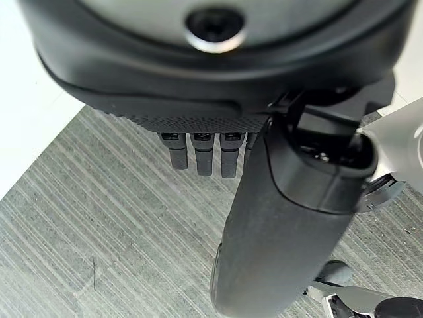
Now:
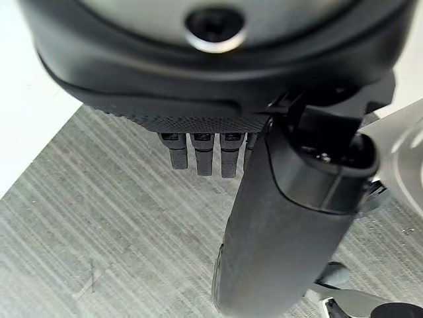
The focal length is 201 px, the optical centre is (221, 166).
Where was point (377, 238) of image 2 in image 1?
[378, 237]
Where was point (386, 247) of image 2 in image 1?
[388, 246]
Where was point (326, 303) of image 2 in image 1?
[330, 300]
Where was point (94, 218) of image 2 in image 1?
[97, 216]
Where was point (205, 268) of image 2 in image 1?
[207, 266]
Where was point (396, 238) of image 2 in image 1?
[397, 236]
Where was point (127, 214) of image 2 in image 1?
[130, 212]
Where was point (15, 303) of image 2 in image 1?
[15, 302]
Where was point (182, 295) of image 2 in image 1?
[184, 293]
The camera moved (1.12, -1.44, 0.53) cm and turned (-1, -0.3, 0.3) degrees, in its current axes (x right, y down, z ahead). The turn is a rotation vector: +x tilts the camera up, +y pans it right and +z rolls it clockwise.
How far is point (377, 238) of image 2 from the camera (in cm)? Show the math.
Match in image 1: (378, 237)
Lens distortion: small
Corrected for the turn = (378, 237) rotated by (1, 0.3, -0.3) degrees = (379, 233)
Shift in y = 233 − 238 = -5 px, too small to triangulate
Estimated depth ≈ 57.6 cm
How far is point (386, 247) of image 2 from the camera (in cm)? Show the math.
Match in image 1: (388, 246)
Lens distortion: small
Corrected for the turn = (388, 246) rotated by (1, 0.3, -0.3) degrees = (389, 241)
Shift in y = 241 − 247 = -6 px, too small to triangulate
Estimated depth ≈ 57.6 cm
